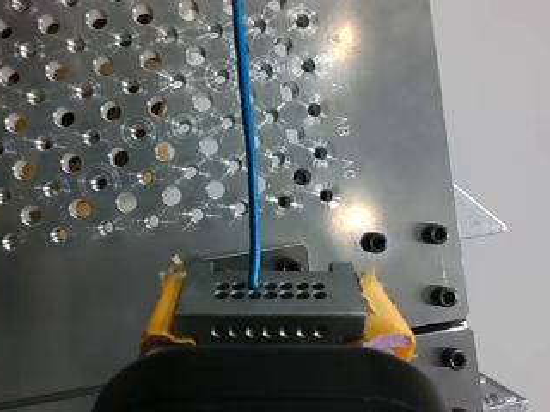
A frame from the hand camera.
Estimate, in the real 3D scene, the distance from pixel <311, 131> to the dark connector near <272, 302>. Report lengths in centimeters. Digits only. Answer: 14.3
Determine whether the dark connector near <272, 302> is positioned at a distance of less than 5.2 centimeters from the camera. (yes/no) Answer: No.
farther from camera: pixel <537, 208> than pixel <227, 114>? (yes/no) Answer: Yes.
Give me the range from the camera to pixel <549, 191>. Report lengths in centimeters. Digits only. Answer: 28.4
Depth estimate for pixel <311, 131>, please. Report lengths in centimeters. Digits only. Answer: 24.0
